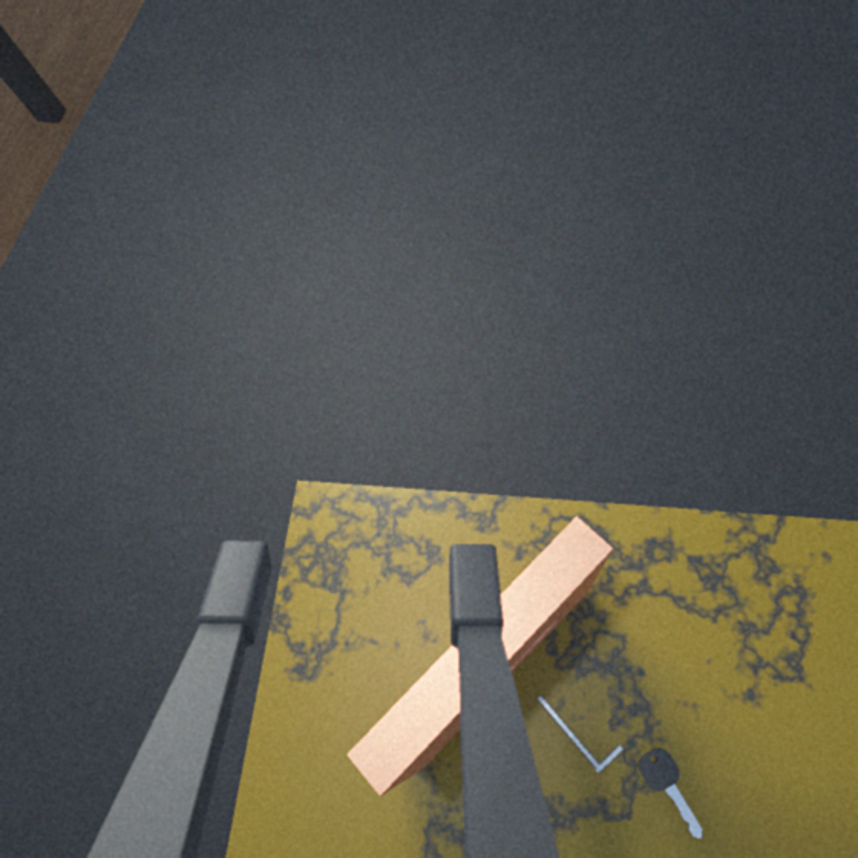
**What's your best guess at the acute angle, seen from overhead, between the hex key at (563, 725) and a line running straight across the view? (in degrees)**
About 50°

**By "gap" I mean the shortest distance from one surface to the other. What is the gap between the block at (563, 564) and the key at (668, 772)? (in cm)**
About 9.3 cm

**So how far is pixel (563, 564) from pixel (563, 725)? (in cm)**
About 16.1 cm

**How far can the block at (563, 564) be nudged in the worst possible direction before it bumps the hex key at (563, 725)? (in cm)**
About 2.3 cm

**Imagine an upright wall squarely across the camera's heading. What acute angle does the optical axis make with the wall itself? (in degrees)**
About 23°

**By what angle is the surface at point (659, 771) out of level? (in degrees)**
About 1°

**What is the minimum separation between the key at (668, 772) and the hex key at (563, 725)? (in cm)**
About 1.1 cm

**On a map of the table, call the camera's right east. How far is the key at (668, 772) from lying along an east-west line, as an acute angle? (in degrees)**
About 62°

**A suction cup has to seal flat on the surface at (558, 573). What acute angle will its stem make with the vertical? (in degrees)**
About 0°

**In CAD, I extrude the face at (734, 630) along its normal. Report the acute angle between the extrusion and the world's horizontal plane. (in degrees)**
About 90°

